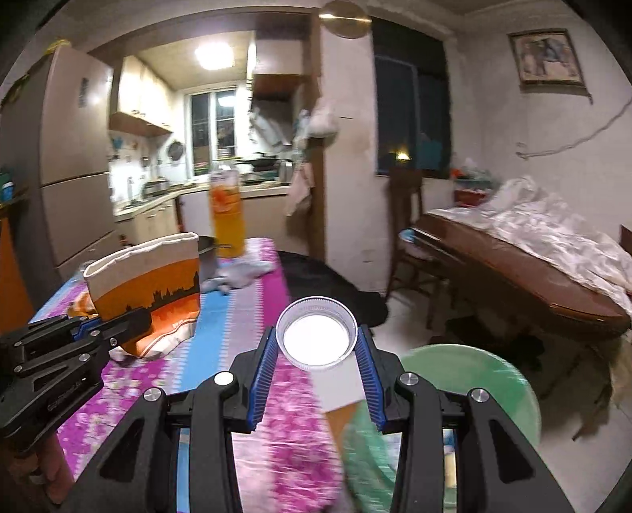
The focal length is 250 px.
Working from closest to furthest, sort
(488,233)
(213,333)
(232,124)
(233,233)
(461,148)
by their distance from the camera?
(213,333) → (233,233) → (488,233) → (461,148) → (232,124)

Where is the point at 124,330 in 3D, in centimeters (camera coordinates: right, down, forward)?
(-11.8, 4.3, 11.3)

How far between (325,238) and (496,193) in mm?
1218

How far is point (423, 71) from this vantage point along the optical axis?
142.2 cm

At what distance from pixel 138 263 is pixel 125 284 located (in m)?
0.02

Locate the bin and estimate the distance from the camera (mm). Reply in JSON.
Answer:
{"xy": [477, 380], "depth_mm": 287}

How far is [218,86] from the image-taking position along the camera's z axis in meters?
2.71

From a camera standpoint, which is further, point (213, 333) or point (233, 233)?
point (233, 233)

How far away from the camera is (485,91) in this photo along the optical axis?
1308 mm

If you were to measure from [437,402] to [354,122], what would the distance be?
5.245 ft

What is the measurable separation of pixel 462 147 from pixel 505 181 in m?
0.54

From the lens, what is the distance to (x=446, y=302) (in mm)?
1636

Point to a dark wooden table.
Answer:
(537, 284)

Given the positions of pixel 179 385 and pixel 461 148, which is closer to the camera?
pixel 179 385

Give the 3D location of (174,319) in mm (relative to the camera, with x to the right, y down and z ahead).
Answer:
(-108, 46, 161)

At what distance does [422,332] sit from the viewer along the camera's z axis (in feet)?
4.51

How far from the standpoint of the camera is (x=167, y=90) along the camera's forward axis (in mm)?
2217

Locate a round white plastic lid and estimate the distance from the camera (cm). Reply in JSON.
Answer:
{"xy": [313, 336], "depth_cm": 12.3}

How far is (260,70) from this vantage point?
4.362ft

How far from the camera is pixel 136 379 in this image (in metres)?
0.25
